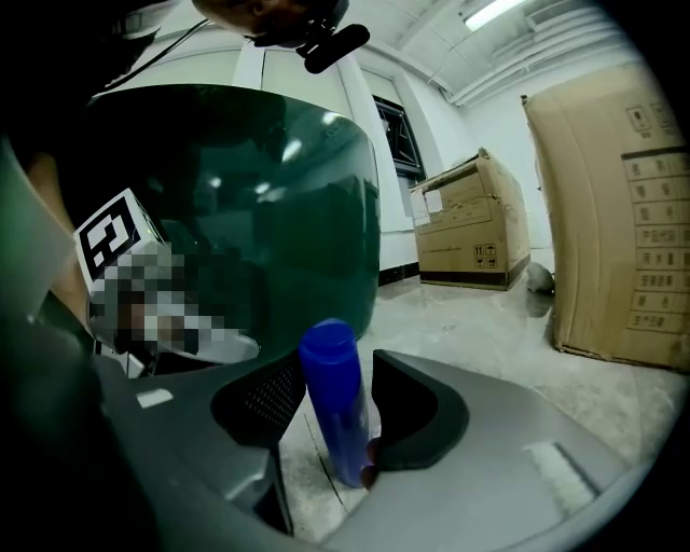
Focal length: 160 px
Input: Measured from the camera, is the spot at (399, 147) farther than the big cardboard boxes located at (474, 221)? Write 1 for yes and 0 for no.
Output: 1
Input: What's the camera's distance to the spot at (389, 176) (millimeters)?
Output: 975mm
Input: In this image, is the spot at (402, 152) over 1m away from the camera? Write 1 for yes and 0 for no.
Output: 1
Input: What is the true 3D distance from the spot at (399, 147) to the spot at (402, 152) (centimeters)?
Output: 7.8cm
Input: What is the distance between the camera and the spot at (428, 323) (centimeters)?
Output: 39.3cm
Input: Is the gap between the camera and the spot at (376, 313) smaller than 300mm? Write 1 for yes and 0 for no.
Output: 0
